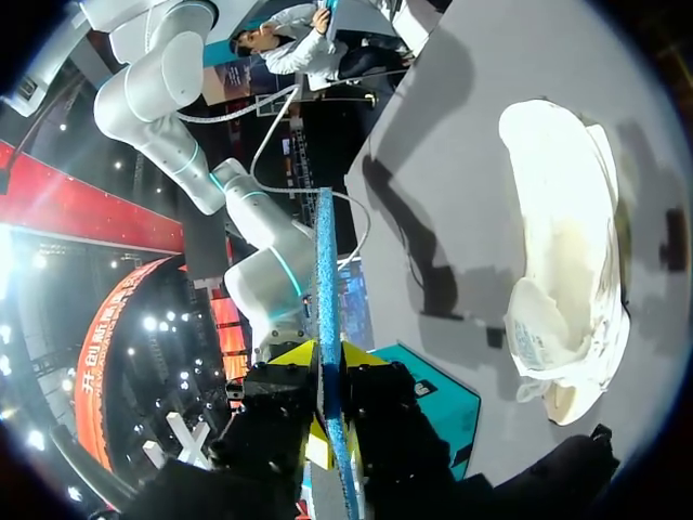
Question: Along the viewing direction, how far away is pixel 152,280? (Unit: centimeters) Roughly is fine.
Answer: It's 370 centimeters away.

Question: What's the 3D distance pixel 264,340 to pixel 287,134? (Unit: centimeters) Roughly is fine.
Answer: 255 centimeters

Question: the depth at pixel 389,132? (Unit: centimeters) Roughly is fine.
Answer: Close to 47 centimeters.

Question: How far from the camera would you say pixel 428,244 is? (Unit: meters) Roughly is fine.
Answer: I'd say 0.43 meters.

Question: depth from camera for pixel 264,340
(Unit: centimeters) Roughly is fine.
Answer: It's roughly 27 centimeters from the lens.

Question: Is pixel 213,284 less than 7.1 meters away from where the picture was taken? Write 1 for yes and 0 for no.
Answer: 1

